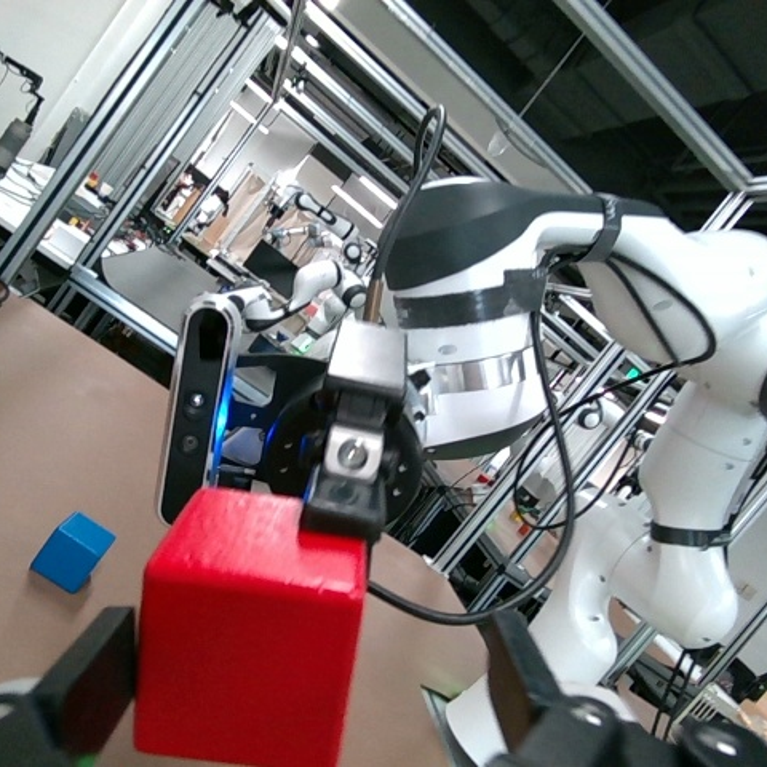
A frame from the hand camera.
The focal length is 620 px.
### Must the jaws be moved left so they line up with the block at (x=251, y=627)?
Yes

